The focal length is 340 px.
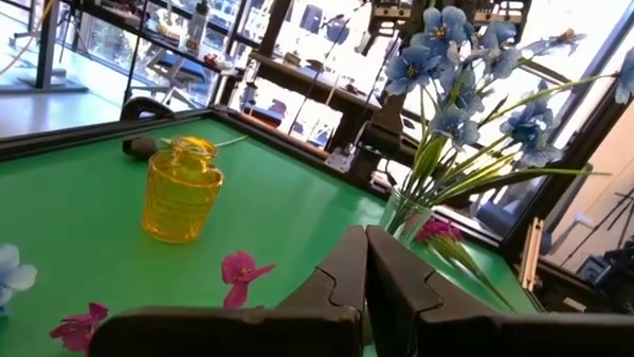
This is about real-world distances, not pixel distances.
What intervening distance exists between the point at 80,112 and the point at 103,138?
263.2 cm

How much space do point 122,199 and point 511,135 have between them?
0.391 m

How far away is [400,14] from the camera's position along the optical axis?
439 mm

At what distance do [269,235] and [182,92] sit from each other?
323.5 cm

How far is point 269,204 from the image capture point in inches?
20.41

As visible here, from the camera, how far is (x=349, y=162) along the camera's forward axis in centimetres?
84.0

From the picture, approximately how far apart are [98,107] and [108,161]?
2875 millimetres

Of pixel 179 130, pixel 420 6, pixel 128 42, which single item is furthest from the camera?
pixel 128 42

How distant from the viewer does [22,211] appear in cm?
31.1

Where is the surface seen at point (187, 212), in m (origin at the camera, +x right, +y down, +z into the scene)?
(-0.130, 0.034, 0.347)

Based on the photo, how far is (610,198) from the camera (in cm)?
287.0

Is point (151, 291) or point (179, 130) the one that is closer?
point (151, 291)

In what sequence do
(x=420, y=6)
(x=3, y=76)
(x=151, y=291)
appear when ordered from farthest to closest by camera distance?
(x=3, y=76), (x=420, y=6), (x=151, y=291)

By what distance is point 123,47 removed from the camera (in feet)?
11.826

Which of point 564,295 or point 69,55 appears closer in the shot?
point 564,295

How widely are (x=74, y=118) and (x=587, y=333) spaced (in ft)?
10.112

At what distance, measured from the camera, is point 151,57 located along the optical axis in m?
3.229

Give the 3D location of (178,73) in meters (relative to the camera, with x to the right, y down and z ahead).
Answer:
(-1.292, -0.977, 3.219)

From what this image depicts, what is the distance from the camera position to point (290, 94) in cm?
112.0

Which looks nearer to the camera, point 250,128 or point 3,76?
point 250,128

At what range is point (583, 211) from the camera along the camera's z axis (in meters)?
2.941

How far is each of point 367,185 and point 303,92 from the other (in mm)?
480

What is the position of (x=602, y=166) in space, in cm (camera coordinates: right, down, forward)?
(242.0, -9.9, 281.7)
